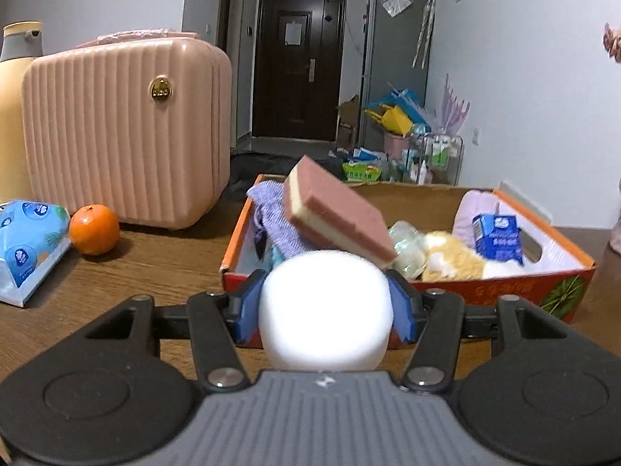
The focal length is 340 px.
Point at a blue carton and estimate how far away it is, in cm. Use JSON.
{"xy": [498, 238], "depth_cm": 35.0}
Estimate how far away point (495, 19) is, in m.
1.446
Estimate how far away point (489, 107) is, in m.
1.573
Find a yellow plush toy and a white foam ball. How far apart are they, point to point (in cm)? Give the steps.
Yellow plush toy: at (453, 254), depth: about 29.0 cm
White foam ball: at (327, 309), depth: about 11.4 cm
Gap in the image plane: about 11.4 cm
Depth gap = 29.0 - 11.4 = 17.6 cm
Total distance = sqrt(gap in the image plane^2 + depth gap^2) = sqrt(11.4^2 + 17.6^2) = 21.0 cm
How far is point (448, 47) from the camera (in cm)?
224.8
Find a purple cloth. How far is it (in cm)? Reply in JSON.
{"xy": [274, 208], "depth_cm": 30.2}
